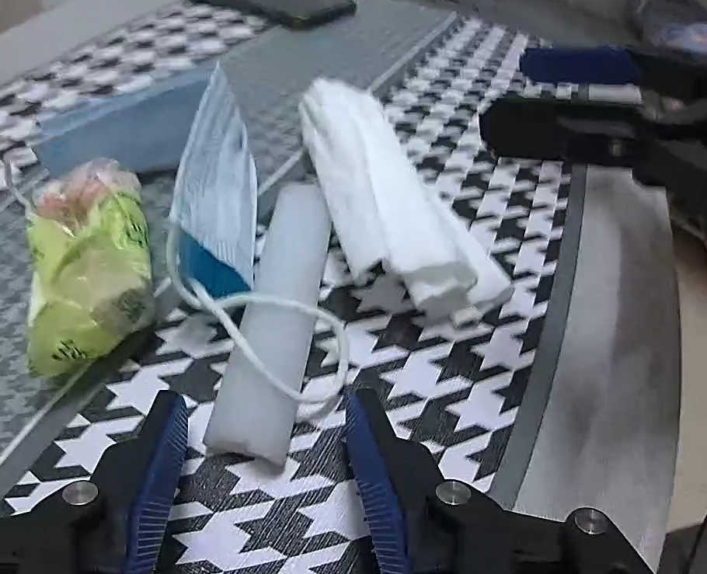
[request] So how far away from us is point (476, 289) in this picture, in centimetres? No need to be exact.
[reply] 17 centimetres.
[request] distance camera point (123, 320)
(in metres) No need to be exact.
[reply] 0.13 metres.
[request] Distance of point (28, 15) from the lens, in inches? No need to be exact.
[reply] 39 inches.
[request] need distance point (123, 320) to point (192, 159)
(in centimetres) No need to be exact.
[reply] 5 centimetres.
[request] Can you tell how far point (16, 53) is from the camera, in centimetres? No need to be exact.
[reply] 30 centimetres.
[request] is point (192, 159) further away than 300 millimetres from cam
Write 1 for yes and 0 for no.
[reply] 0
